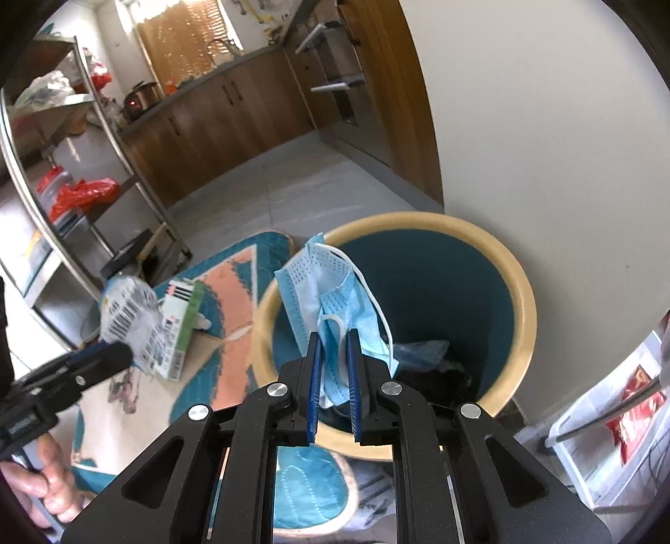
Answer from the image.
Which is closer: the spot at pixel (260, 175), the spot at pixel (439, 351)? spot at pixel (439, 351)
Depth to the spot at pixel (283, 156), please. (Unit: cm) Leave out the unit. 156.6
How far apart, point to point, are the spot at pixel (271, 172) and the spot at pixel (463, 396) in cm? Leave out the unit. 150.7
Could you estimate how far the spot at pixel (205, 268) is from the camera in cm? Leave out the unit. 41.0
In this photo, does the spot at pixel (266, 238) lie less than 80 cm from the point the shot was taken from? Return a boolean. True
